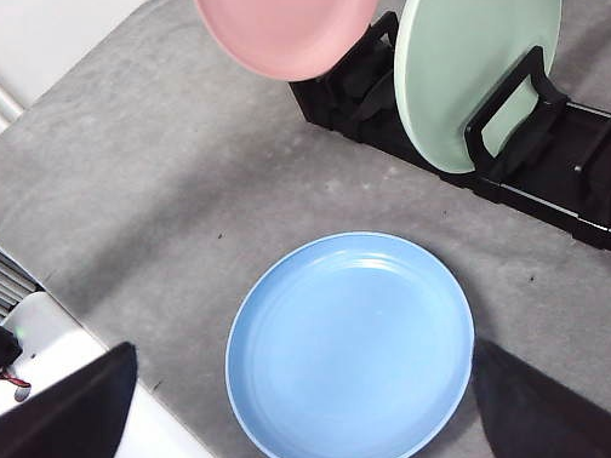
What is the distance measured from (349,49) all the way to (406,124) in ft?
0.482

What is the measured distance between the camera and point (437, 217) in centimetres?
49.0

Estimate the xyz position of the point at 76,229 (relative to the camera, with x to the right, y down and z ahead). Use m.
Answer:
(-0.272, 0.001, 0.652)

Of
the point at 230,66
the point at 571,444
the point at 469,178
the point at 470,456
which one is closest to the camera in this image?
the point at 571,444

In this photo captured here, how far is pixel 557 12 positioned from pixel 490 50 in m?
0.071

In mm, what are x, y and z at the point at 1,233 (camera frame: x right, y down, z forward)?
(-385, 5, 697)

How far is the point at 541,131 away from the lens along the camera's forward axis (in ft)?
1.572

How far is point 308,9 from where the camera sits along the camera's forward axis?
1.636ft

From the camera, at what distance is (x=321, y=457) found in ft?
1.296

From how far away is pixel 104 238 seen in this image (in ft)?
2.056

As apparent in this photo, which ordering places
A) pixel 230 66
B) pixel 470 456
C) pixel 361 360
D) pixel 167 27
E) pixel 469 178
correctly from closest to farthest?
pixel 470 456 < pixel 361 360 < pixel 469 178 < pixel 230 66 < pixel 167 27

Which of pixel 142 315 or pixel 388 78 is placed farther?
pixel 388 78

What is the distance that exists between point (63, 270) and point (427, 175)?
1.356 feet

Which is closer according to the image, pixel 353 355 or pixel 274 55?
pixel 353 355

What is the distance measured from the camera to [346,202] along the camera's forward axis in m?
0.535

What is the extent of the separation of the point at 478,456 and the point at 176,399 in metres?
0.252

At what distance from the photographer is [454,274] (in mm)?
453

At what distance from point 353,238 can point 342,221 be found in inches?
1.93

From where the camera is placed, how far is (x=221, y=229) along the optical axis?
57.2 centimetres

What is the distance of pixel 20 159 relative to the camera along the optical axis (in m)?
0.779

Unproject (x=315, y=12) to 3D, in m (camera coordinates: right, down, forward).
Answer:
(0.009, -0.199, 0.504)

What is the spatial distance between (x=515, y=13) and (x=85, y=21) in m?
1.390

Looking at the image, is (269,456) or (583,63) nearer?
(269,456)
